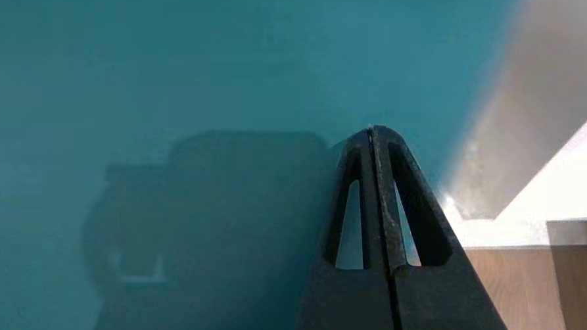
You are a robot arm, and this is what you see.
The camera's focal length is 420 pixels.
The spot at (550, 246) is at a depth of 27.2 inches.
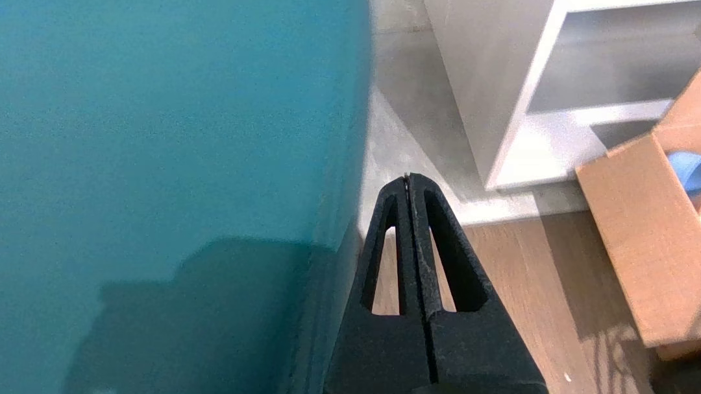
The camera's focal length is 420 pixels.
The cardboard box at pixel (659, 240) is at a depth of 22.5 inches.
